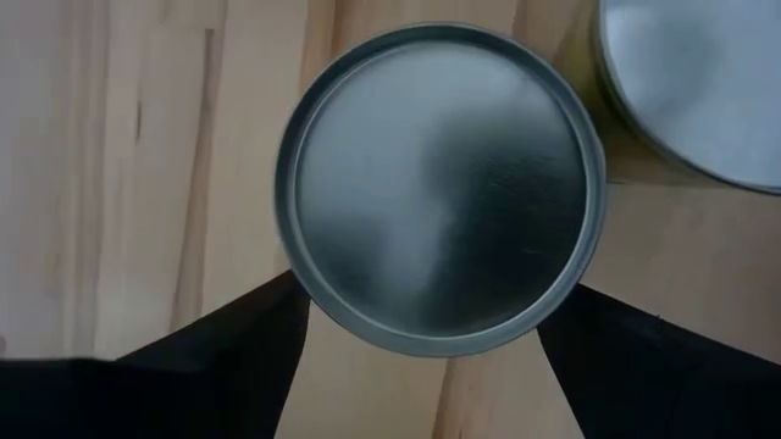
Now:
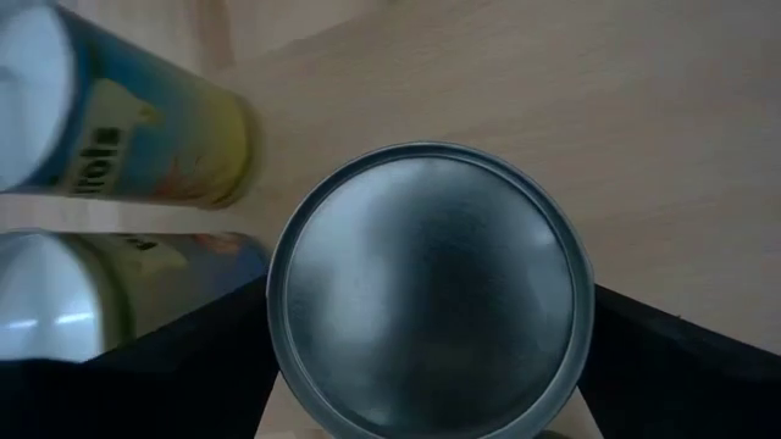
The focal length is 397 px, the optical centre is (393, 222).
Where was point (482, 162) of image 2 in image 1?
moved
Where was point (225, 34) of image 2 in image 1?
out of view
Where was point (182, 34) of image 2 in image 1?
out of view
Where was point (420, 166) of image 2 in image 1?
moved
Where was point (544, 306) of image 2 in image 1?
moved
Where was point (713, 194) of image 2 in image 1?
out of view
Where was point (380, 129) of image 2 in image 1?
out of view
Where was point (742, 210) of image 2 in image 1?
out of view
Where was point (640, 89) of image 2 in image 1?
out of view
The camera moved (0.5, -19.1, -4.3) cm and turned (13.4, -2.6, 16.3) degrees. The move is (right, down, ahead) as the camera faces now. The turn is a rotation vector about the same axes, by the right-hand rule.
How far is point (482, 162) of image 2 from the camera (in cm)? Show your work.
In image 1: it moved, so can't triangulate
Depth ≈ 8.4 cm
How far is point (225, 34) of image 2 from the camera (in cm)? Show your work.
In image 1: out of view, so can't triangulate
Depth ≈ 26.2 cm
